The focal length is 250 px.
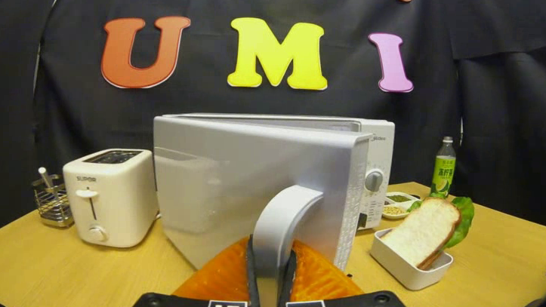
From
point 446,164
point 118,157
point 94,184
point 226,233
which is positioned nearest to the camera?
point 226,233

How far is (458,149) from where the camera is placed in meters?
0.908

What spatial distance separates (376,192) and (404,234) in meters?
0.116

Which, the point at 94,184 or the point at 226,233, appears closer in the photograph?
the point at 226,233

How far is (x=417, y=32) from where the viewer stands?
81.6 centimetres

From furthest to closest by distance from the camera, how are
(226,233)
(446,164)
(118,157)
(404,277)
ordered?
1. (446,164)
2. (118,157)
3. (404,277)
4. (226,233)

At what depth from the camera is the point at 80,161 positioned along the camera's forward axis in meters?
0.310

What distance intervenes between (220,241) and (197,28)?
766mm

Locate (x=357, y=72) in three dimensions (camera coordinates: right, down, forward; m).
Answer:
(0.312, -0.334, 0.798)

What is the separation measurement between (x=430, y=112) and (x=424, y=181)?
339 millimetres

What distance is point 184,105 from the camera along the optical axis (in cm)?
70.3

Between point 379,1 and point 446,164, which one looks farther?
point 379,1

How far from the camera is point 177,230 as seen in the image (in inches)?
11.19

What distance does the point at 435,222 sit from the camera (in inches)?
10.99

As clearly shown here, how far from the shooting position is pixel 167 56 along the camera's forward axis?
0.662m

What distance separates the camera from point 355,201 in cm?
13.2

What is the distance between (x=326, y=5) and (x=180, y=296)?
1.033m

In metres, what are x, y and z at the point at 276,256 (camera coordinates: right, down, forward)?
(0.002, 0.060, 0.114)

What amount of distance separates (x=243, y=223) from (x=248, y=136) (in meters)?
0.072

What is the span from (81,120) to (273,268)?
80.4cm

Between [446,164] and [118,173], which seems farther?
[446,164]

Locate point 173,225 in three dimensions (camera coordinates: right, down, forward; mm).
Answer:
(-134, 113, 295)

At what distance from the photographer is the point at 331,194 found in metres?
0.127
